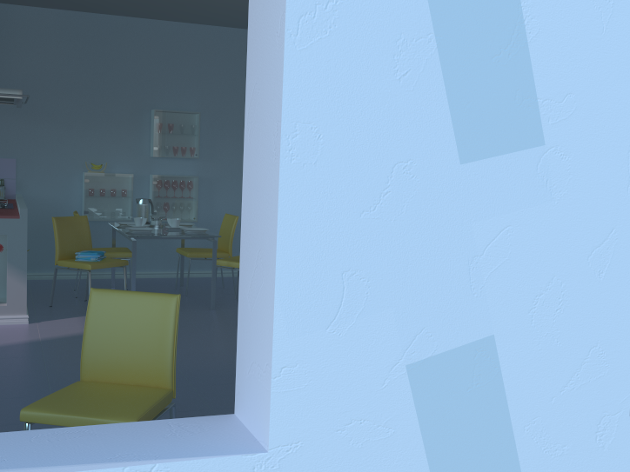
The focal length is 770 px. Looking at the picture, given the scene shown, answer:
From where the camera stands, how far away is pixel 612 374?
1523mm

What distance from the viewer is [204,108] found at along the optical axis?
762cm

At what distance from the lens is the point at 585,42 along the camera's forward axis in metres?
1.42

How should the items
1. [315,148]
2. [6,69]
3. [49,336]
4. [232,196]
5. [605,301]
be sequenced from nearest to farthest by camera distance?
1. [315,148]
2. [605,301]
3. [49,336]
4. [6,69]
5. [232,196]

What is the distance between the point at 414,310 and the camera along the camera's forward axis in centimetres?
134

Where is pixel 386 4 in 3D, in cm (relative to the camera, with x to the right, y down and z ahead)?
(12, -38, 126)

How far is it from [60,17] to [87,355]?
5.13 metres

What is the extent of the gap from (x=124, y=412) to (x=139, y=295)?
51 centimetres

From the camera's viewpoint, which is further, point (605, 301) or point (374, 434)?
point (605, 301)

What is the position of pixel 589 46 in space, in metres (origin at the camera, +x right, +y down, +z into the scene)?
(0.50, -0.35, 1.42)

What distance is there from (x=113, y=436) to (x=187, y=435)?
124 millimetres

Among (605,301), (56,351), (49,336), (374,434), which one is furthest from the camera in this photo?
(49,336)

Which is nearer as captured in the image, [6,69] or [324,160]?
[324,160]

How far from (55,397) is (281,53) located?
175 cm

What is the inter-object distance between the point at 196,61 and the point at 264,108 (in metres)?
6.51

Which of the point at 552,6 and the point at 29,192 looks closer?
the point at 552,6

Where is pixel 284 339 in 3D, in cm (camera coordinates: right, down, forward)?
(-5, 17, 125)

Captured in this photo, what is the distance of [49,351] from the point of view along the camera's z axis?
460cm

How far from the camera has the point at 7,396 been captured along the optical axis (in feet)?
12.2

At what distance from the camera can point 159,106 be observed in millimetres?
7449

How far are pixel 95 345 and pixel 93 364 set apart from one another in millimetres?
69

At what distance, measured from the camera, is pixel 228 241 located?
269 inches

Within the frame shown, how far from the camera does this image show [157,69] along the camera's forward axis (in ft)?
24.3
